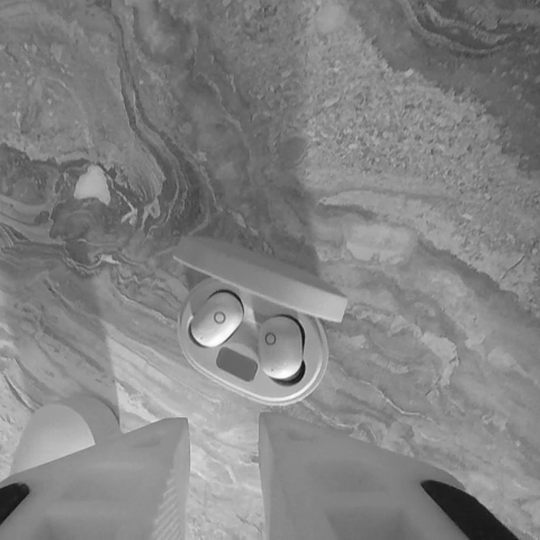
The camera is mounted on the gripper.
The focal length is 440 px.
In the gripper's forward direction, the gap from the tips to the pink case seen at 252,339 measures 2.5 inches.
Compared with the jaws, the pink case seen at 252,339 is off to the right.
